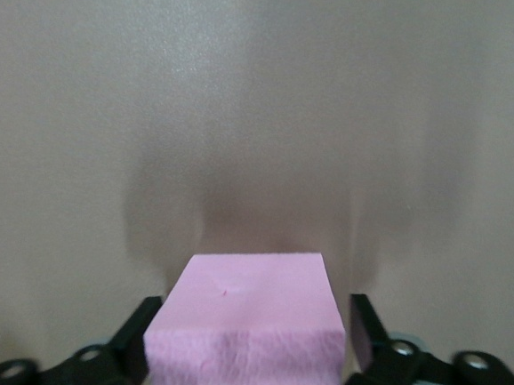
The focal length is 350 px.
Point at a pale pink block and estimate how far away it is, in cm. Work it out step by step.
Position in the image: (246, 321)
Edges: (153, 321), (341, 321)
Size in pixels = 341 - 153 = 188 px
Real size ≈ 5.8 cm
Distance from the camera = focal length × real size / size in pixels = 350 × 5.8 / 188 = 10.8 cm
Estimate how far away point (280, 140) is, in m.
0.153
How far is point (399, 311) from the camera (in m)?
0.166
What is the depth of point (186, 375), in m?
0.103
